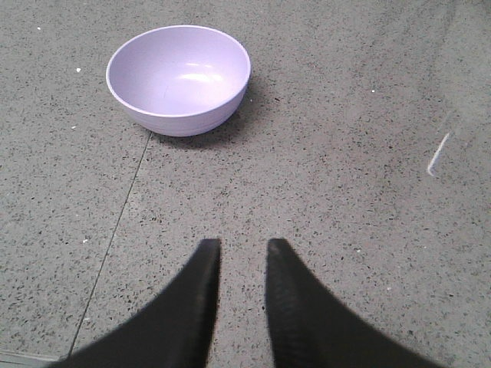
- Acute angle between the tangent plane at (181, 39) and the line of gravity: 22 degrees
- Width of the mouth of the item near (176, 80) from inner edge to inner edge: 126 millimetres
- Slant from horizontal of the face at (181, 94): 11 degrees
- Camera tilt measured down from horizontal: 55 degrees
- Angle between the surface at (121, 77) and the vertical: 27 degrees
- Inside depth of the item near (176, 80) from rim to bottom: 47 millimetres
